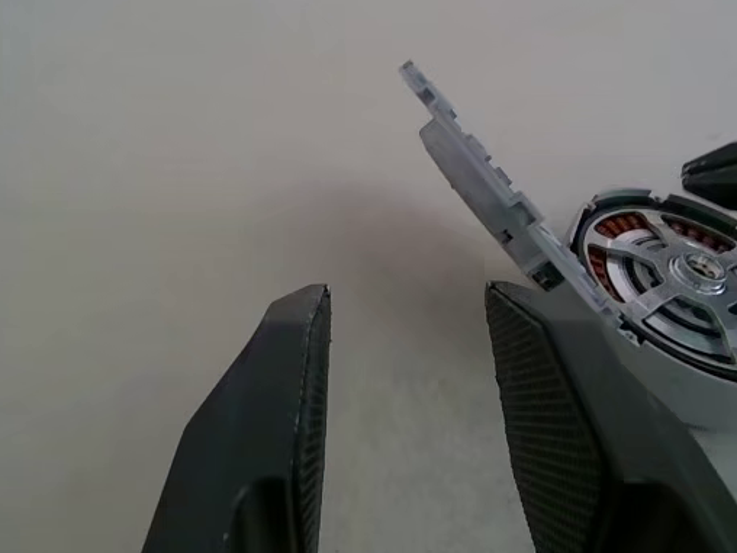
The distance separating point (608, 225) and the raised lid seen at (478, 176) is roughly 9 centimeters.
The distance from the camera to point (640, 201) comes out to 24 centimeters.
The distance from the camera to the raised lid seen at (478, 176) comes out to 17 centimeters.
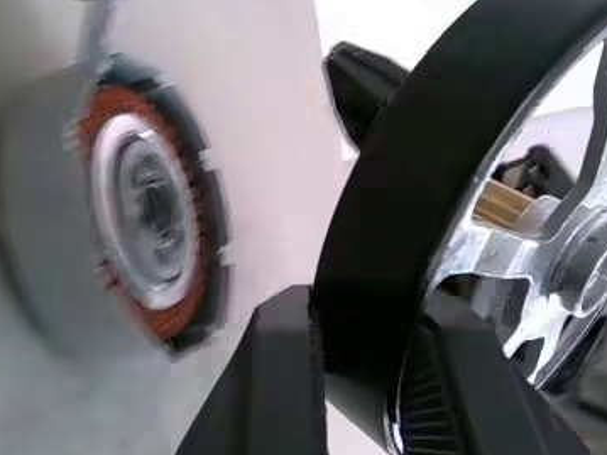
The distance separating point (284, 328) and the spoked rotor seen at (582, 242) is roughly 7 centimeters.
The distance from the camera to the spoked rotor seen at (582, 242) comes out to 13 centimeters.
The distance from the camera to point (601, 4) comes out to 9 centimeters.
